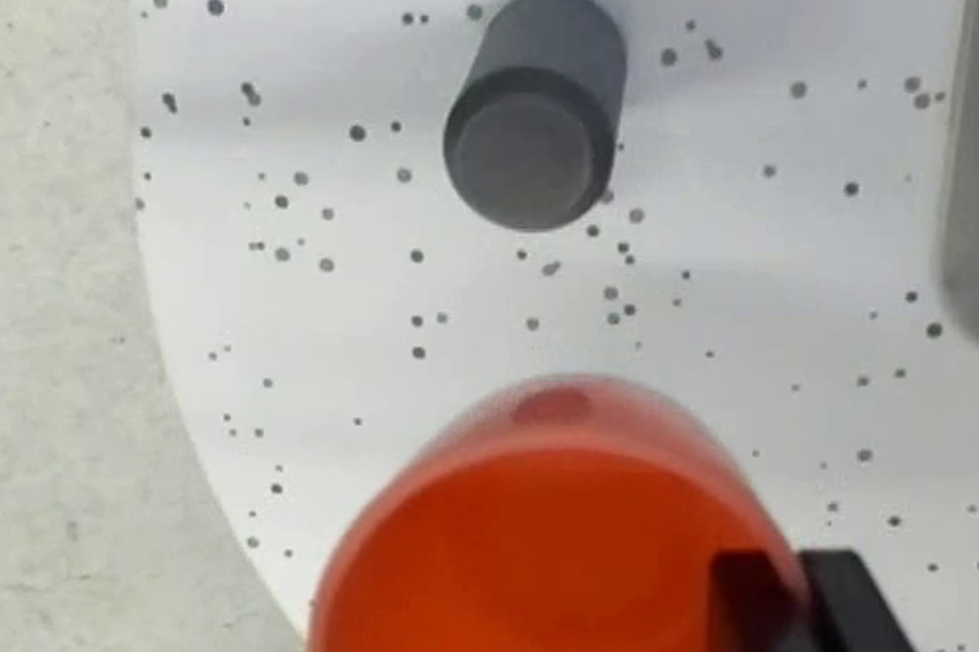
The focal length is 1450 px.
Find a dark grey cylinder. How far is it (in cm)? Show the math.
Pixel: (540, 101)
Edges: (457, 98), (617, 121)
Size in the image = √((617 − 457)² + (121 − 98)²) = 162 px
Physical size ≈ 2.5 cm
Depth = focal length × physical size ÷ size in the image = 1450 × 2.5 ÷ 162 = 22.4 cm
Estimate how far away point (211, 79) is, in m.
0.284
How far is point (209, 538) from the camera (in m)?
1.062
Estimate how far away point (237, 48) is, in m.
0.280
